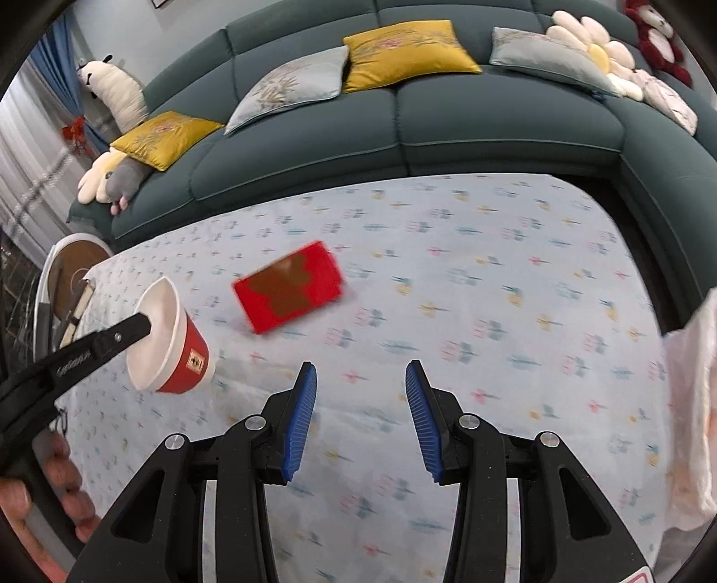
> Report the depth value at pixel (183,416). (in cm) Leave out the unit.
22.3
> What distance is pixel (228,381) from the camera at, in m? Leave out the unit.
0.233
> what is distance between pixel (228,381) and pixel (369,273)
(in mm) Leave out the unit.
168
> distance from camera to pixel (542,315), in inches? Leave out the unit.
7.4
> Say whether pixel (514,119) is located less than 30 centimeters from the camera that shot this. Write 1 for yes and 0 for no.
0
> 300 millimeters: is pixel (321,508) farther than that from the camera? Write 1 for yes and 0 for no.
0
